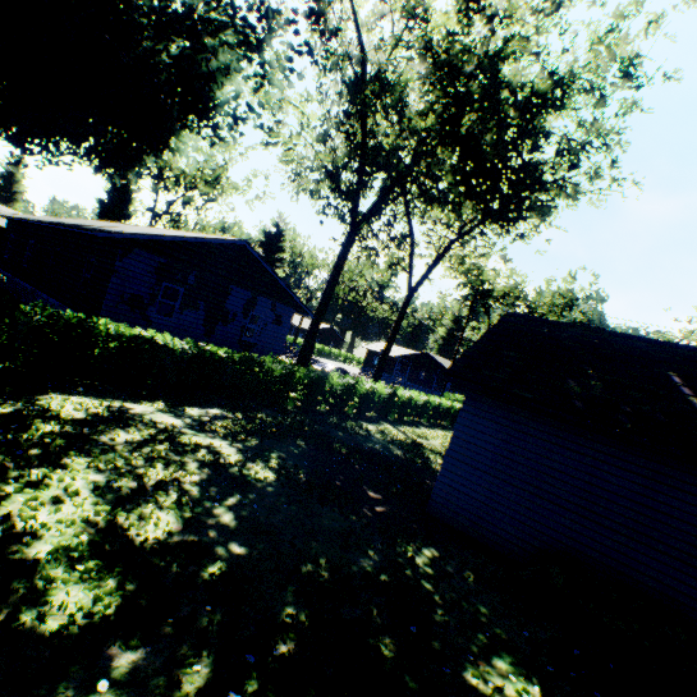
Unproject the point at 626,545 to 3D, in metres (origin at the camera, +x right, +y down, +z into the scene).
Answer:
(5.19, 3.71, 7.85)

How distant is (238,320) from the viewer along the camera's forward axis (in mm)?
21185

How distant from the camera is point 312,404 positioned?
62.6 feet

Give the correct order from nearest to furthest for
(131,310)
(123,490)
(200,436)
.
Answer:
(123,490) → (200,436) → (131,310)

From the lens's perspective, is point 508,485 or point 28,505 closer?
point 28,505

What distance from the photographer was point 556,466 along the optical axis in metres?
8.75

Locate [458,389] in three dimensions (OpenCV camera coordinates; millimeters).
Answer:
(17812, 6772, 67513)

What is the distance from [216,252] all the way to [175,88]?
743 cm

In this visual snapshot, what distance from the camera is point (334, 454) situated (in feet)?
41.4

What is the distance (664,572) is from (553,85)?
2076 cm

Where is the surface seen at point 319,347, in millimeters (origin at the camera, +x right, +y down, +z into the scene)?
(-5831, -146, 79217)

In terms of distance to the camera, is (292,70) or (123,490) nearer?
(123,490)

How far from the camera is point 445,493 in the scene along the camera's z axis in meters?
9.97

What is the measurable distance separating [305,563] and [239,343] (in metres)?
16.8

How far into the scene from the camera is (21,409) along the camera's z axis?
8040 millimetres

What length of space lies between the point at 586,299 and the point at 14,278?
237ft

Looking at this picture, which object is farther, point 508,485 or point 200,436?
point 200,436

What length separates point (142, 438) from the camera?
874cm

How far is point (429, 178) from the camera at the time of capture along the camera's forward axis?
21.0 meters

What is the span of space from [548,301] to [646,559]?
47199mm

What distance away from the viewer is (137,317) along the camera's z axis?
17.2m

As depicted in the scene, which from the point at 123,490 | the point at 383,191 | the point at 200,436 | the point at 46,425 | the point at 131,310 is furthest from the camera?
the point at 383,191

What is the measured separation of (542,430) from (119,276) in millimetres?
16002
